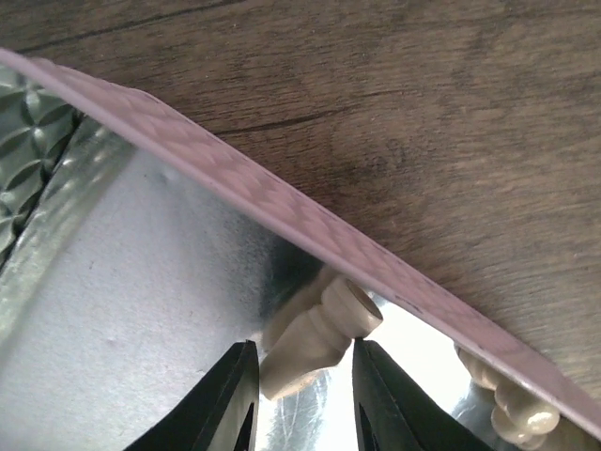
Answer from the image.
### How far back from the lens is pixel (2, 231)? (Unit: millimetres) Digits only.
101

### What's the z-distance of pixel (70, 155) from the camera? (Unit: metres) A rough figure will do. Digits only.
0.10

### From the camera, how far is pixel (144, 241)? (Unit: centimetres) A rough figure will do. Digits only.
11

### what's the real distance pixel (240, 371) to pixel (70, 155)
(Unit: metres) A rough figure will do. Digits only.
0.08

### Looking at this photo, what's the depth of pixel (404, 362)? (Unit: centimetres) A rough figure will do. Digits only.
11

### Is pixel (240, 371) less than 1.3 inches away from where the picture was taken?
no

